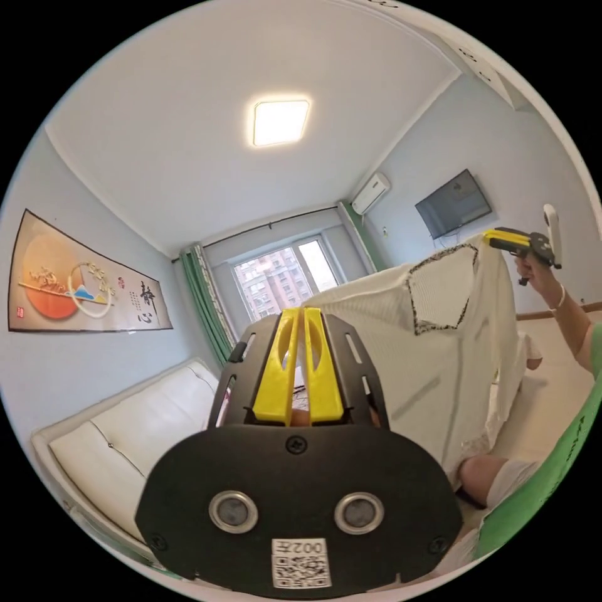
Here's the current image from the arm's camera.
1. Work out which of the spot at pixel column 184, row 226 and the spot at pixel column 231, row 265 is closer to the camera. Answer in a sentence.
For the spot at pixel column 184, row 226 versus the spot at pixel column 231, row 265, closer to the camera is the spot at pixel column 184, row 226.
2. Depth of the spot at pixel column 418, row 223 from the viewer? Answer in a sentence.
The depth of the spot at pixel column 418, row 223 is 2.38 m.
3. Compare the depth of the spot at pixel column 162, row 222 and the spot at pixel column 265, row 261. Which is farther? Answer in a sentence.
Of the spot at pixel column 162, row 222 and the spot at pixel column 265, row 261, the more distant from the viewpoint is the spot at pixel column 265, row 261.
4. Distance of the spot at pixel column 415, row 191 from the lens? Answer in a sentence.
In this image, the depth of the spot at pixel column 415, row 191 is roughly 2.12 m.
